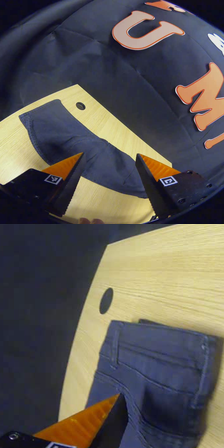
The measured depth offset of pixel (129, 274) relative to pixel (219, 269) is 0.172 meters.
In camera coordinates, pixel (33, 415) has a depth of 0.562 meters.
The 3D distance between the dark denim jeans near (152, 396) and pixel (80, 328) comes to 0.350 meters.
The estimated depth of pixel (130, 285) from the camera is 0.336 meters.
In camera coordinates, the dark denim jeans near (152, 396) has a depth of 0.193 meters.
